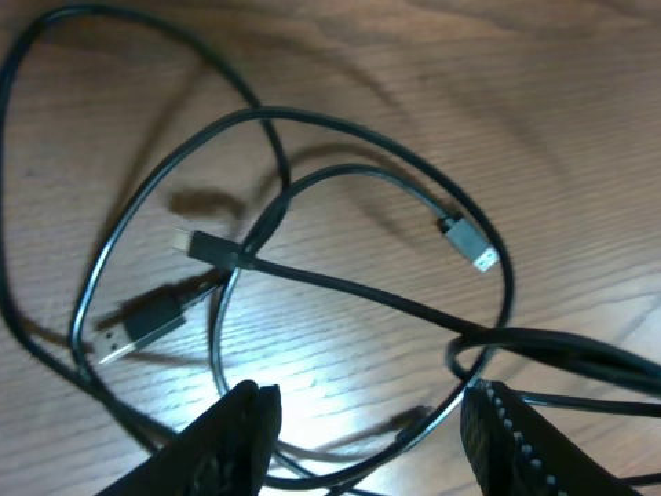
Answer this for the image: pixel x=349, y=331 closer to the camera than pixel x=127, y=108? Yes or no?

no

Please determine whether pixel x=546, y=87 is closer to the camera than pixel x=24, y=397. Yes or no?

no

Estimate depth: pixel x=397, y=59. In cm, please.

20.7 centimeters

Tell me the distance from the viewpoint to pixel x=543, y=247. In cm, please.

25.6 centimeters

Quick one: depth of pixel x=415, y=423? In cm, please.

24.7 centimeters

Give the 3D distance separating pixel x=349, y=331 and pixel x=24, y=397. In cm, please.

13.5 centimeters

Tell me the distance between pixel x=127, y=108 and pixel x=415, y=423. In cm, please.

20.8 centimeters

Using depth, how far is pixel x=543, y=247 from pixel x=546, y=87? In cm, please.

9.1 centimeters

